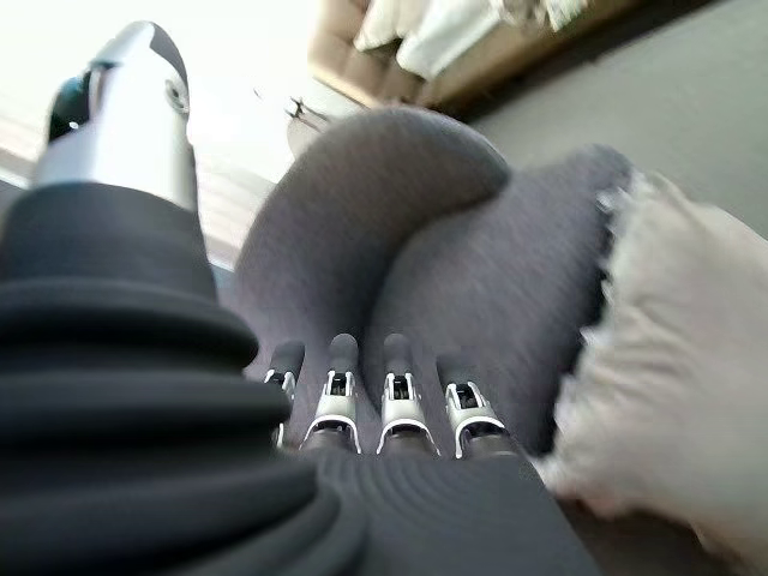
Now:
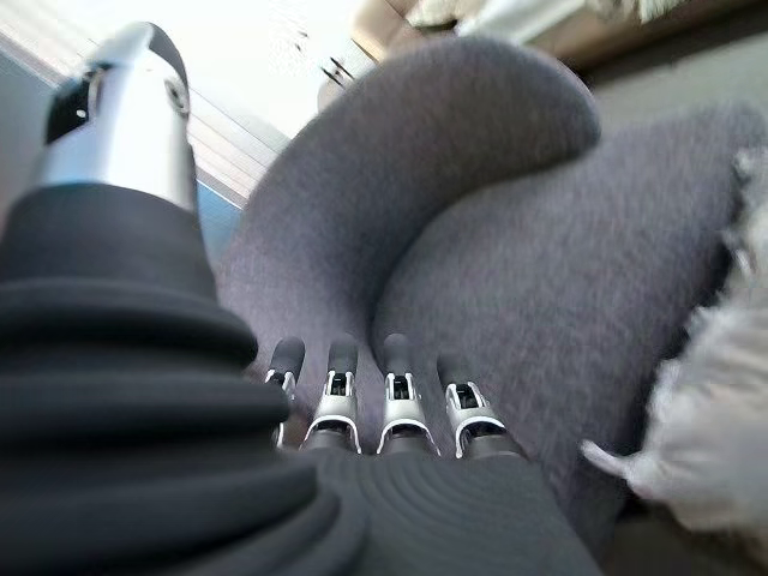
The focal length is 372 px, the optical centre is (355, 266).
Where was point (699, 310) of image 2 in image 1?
[581, 333]
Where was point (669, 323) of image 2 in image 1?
[561, 346]
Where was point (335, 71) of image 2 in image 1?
[298, 110]
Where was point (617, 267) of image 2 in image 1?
[521, 302]
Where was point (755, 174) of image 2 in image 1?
[616, 210]
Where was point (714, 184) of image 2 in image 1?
[584, 226]
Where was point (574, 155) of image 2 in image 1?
[491, 195]
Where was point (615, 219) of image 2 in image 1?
[518, 259]
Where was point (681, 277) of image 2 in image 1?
[567, 306]
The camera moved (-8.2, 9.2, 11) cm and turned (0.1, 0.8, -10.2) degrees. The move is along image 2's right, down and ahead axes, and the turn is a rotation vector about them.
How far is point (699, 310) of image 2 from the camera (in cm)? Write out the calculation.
In image 1: (581, 333)
Lens distortion: too large to triangulate
Depth ≈ 39.9 cm
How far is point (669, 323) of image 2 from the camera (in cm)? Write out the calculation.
In image 1: (561, 346)
Lens distortion: too large to triangulate
Depth ≈ 40.1 cm
